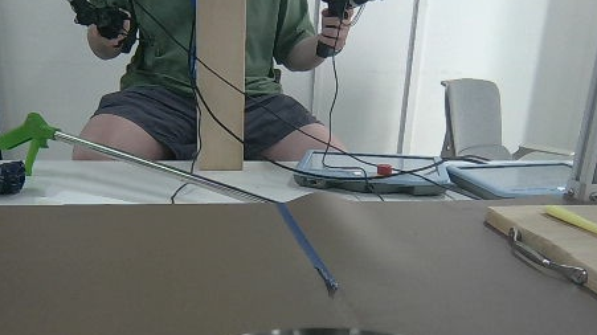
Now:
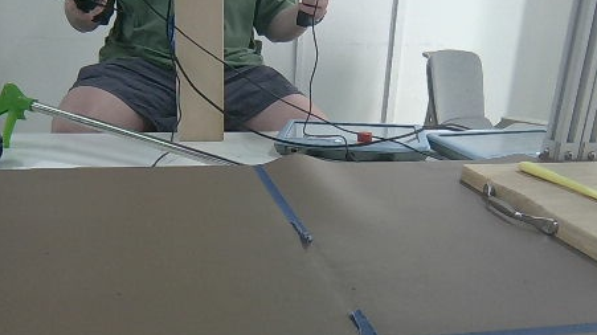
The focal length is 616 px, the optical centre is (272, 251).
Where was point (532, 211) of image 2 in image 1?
[561, 259]
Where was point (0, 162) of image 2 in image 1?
[22, 190]
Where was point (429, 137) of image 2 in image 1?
[449, 169]
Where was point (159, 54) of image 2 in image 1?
[179, 82]
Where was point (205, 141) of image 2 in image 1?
[224, 170]
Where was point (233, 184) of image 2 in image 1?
[256, 224]
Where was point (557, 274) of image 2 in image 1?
[589, 329]
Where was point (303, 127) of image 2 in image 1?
[322, 158]
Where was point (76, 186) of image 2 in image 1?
[100, 224]
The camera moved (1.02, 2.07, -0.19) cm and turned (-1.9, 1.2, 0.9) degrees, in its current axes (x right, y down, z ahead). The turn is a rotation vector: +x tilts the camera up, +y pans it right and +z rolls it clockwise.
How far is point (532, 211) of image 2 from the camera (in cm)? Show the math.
Same point in image 1: (561, 259)
Lens distortion: small
Corrected for the turn = (561, 259) rotated by (1.9, -1.2, -0.9) degrees = (545, 234)
Shift in y = 234 − 211 = 23 px
Pixels from centre = 234 − 251 = -17 px
Depth = (focal length × move down − pixels from centre × move ahead) / shift = (616 × 2.07 − (-17) × (-0.19)) / 23 = (1275.12 − 3.23) / 23 = 1271.89 / 23 = 55.3 cm
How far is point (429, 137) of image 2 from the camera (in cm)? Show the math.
Same point in image 1: (449, 169)
Lens distortion: small
Corrected for the turn = (449, 169) rotated by (1.9, -1.2, -0.9) degrees = (435, 146)
Shift in y = 146 − 137 = 9 px, too small to triangulate
Depth by eye ≈ 126.0 cm
